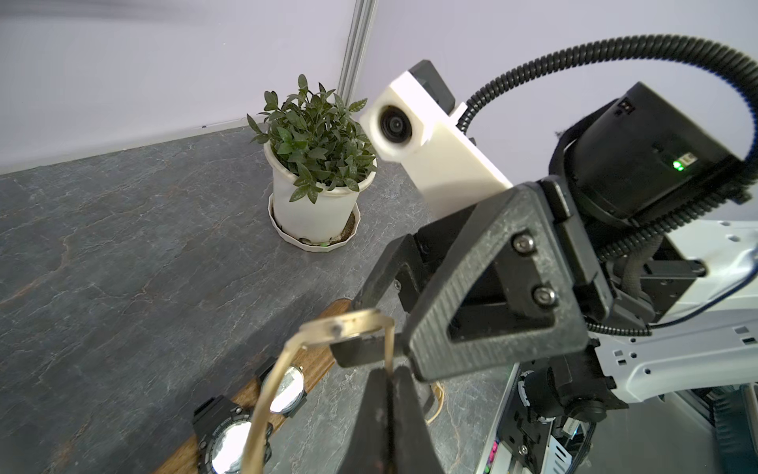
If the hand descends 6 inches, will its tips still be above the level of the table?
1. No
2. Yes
2.
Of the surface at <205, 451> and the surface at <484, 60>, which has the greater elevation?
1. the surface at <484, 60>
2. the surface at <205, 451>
1.
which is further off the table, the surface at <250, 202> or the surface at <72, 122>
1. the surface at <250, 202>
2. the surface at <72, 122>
2.
